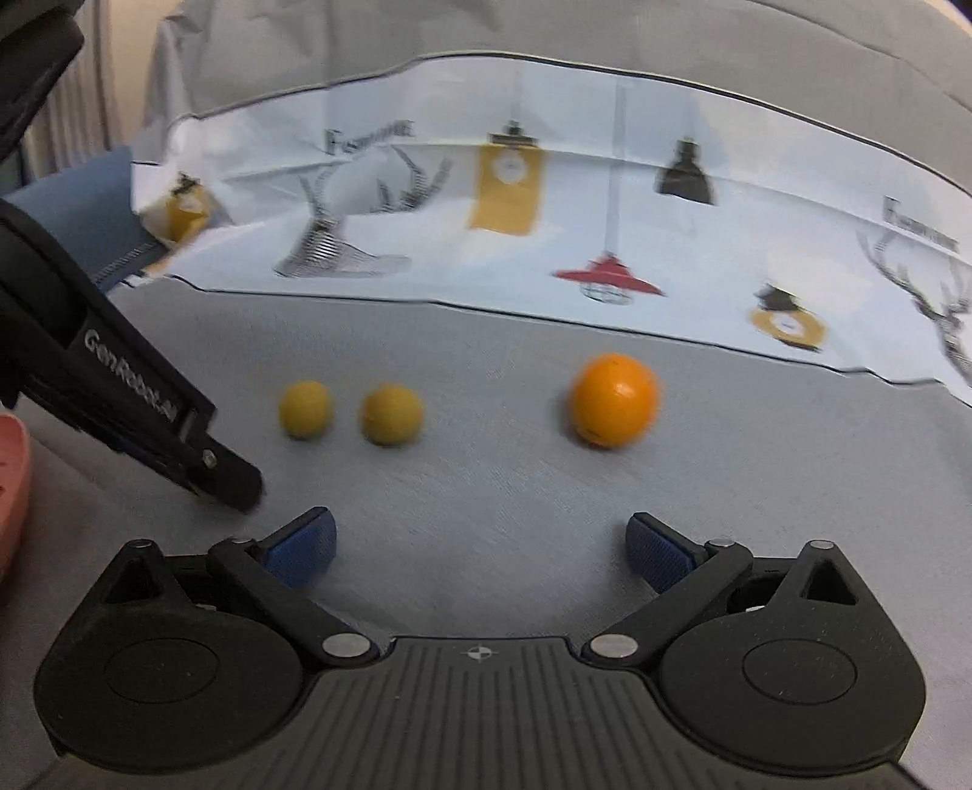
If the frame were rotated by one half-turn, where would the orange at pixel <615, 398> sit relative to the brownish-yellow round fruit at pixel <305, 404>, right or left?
left
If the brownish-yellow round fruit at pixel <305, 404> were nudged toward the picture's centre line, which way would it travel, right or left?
right
